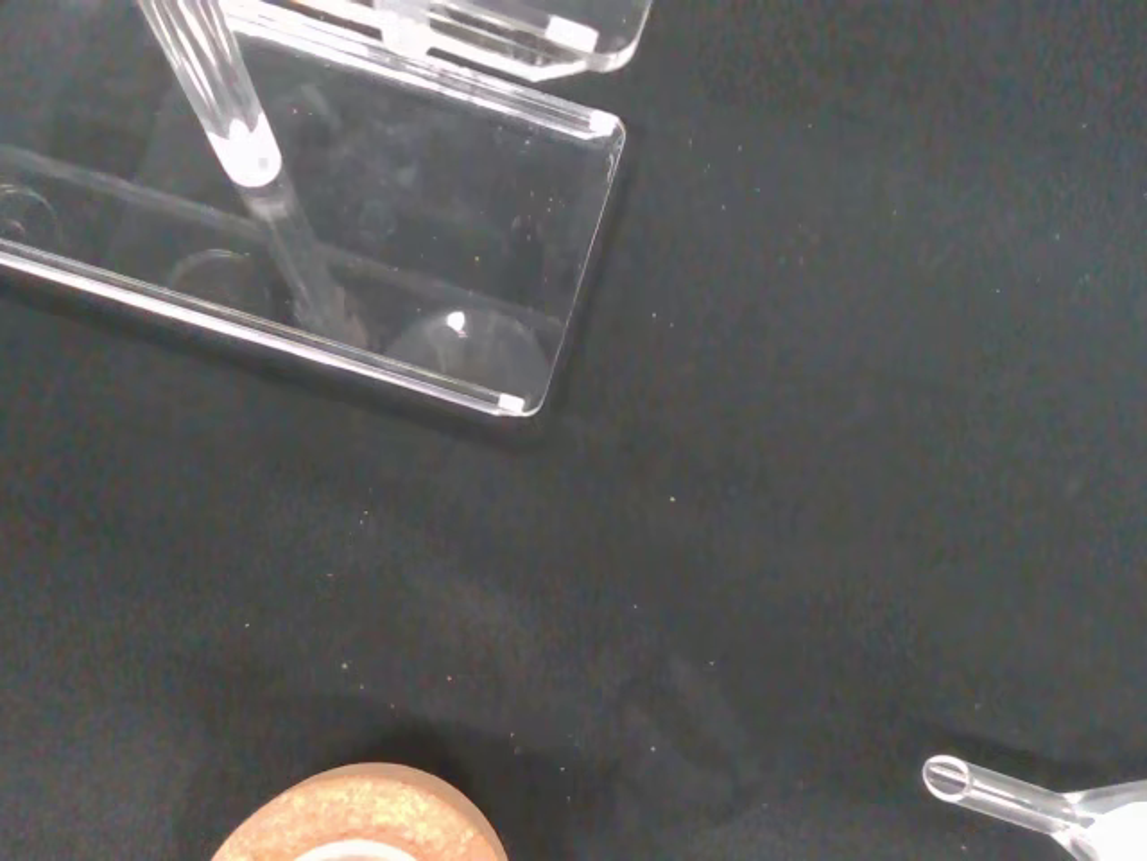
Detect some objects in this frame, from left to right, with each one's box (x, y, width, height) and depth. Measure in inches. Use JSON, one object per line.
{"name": "clear plastic case", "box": [0, 0, 624, 416], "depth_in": 12.5}
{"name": "clear glass tube", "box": [138, 0, 145, 188], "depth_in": 9.6}
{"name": "brown tape roll", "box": [213, 764, 294, 97], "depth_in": 10.3}

